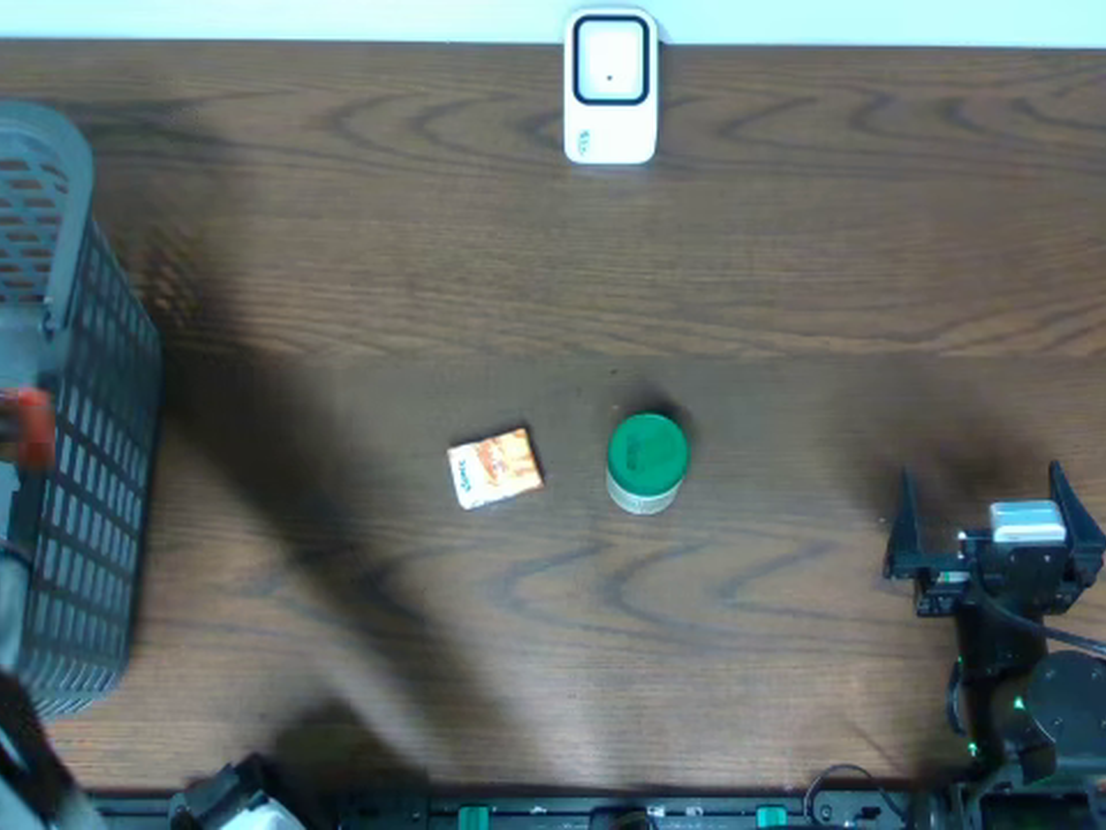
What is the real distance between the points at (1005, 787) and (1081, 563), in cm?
16.3
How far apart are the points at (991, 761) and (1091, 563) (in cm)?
14.9
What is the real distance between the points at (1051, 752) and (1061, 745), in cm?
0.8
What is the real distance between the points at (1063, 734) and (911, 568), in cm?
15.9
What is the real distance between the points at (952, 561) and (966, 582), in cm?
1.6
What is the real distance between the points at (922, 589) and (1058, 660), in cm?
11.3
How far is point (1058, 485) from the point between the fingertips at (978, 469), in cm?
5.5
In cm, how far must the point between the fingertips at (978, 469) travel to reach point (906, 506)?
6.7
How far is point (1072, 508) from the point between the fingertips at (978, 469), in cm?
7.1
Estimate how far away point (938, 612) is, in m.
0.744
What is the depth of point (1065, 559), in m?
0.729
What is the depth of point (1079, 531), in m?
0.695
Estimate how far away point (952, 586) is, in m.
0.696
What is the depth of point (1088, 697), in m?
0.593
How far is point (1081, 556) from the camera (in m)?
0.706
